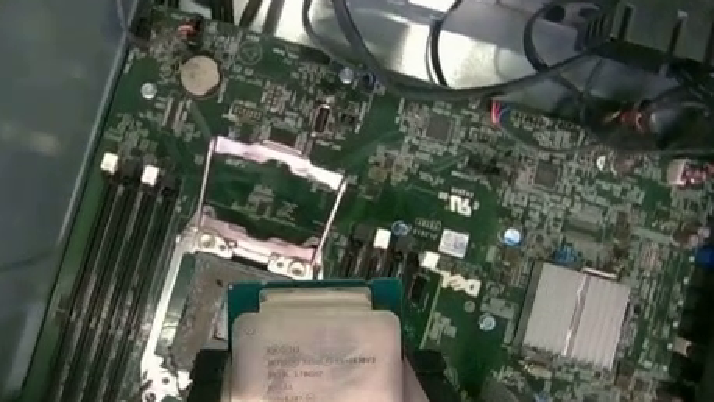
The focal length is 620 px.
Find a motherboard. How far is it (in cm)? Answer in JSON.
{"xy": [440, 186], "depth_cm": 30.9}
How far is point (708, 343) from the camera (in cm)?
28.9
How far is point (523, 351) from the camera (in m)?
0.30
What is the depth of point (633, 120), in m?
0.30
